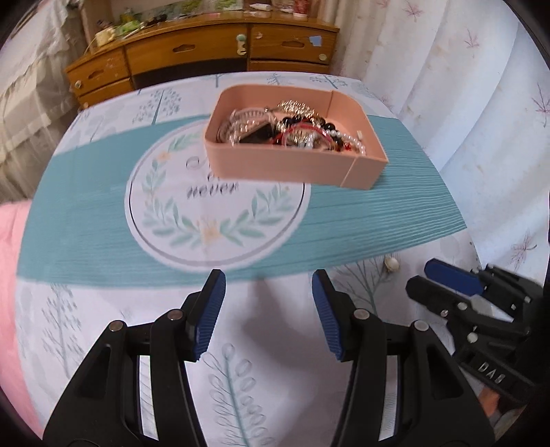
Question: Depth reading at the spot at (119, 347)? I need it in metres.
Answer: 0.051

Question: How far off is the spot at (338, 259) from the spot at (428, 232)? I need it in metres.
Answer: 0.131

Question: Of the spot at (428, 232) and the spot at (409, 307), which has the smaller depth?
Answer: spot at (409, 307)

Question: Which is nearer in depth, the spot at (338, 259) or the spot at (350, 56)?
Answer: spot at (338, 259)

